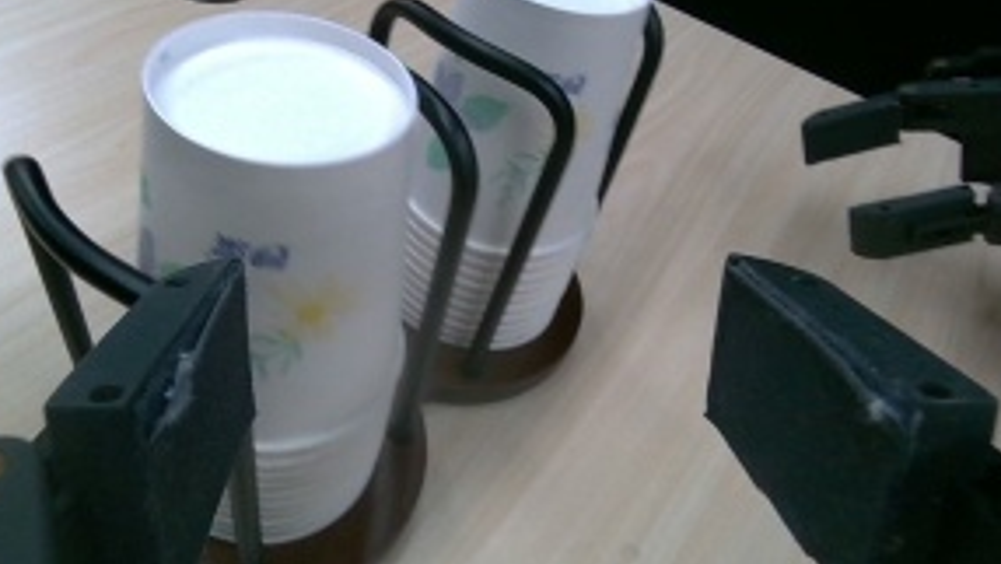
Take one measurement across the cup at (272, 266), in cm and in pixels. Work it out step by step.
True size ~ 13.5 cm
Edges: (263, 530), (282, 15)
Size in the image = sqrt((282 - 263)**2 + (530 - 15)**2) = 515 px
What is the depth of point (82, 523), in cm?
6.8
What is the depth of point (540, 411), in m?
0.28
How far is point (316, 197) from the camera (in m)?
0.14
